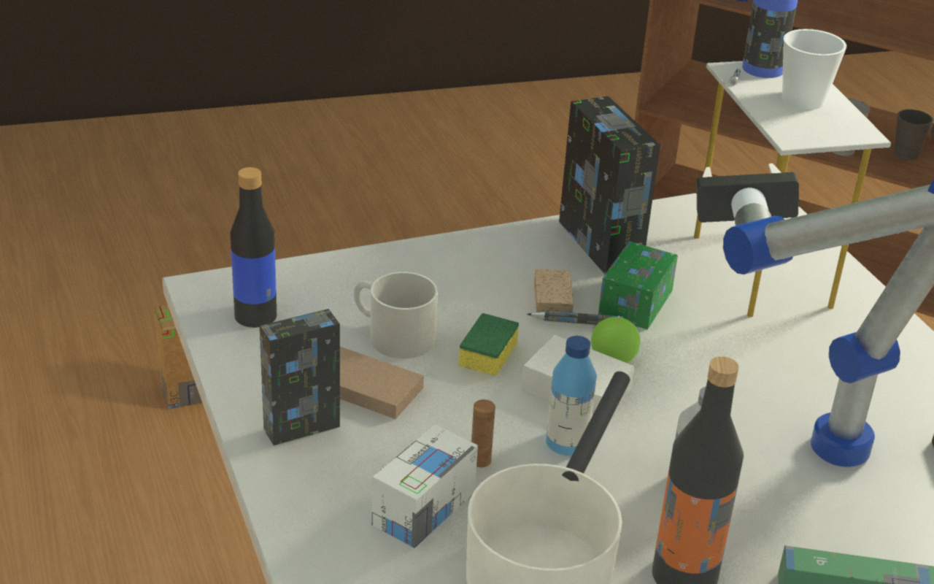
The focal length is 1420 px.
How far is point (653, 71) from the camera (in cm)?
287.7
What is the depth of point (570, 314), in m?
2.027
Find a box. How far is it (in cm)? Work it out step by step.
Location: (300, 376)
Opposite edges: (261, 379), (339, 375)
Span in the image = √((339 - 261)² + (379 - 375)²) = 78 px
True span ≈ 9.7 cm
Depth = focal length · true span / span in the image = 1420 · 9.7 / 78 = 176.6 cm
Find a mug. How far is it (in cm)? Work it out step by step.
Location: (400, 323)
Opposite edges: (395, 272), (395, 357)
Span in the image = 357 - 272 = 85 px
True span ≈ 12.1 cm
Depth = focal length · true span / span in the image = 1420 · 12.1 / 85 = 202.1 cm
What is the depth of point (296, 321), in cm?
172.5
